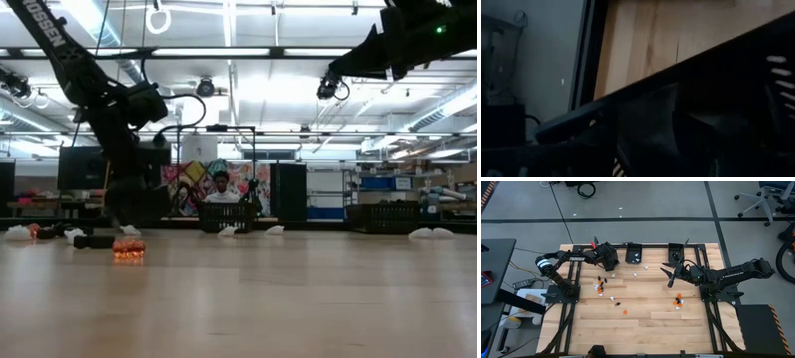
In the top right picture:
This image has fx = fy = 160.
In the real scene, the spot at (490, 11) and the spot at (526, 34) are separated by 128.3cm, point to point.
In this image, the spot at (535, 13) is behind the spot at (644, 71) by roughly 167.1cm.
The image puts the spot at (620, 41) at a depth of 17.2cm.
